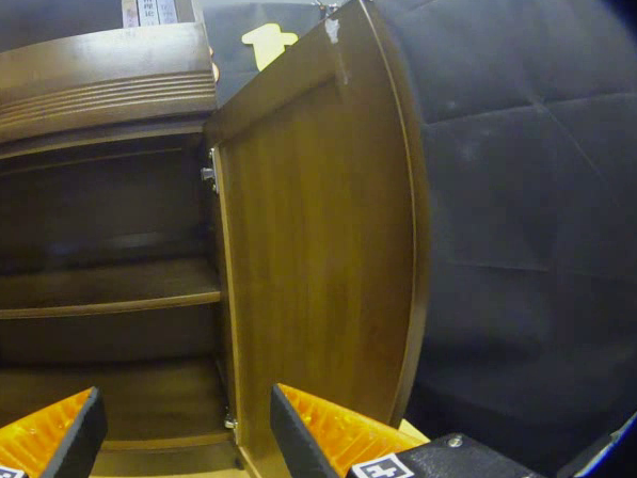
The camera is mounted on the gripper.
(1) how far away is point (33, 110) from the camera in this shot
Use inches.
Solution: ~5.0 inches
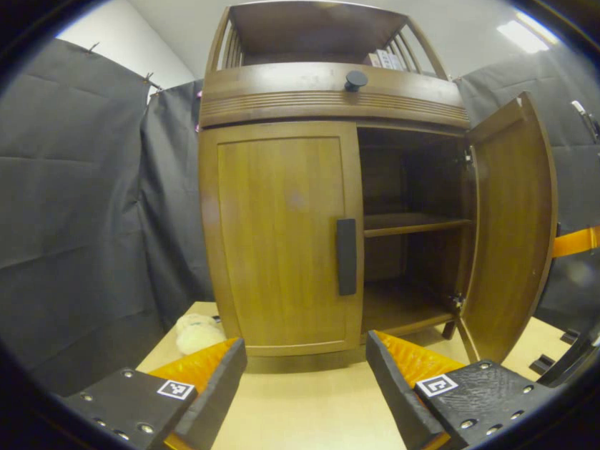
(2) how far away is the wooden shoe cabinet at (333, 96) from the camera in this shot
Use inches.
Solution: ~13.1 inches
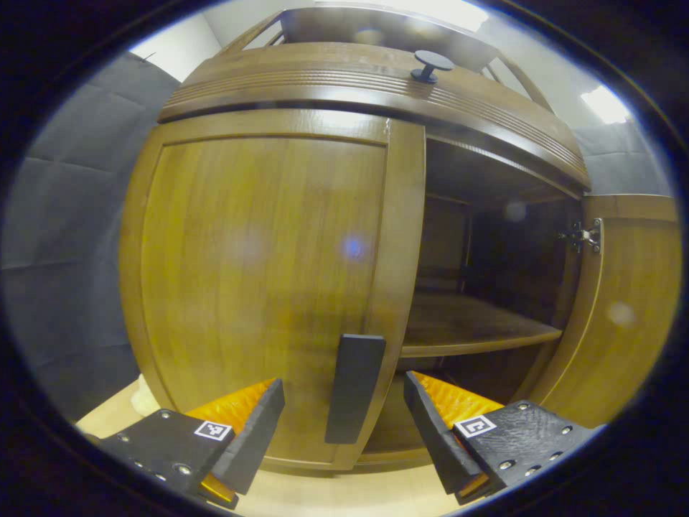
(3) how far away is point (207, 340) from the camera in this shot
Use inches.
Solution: ~5.1 inches
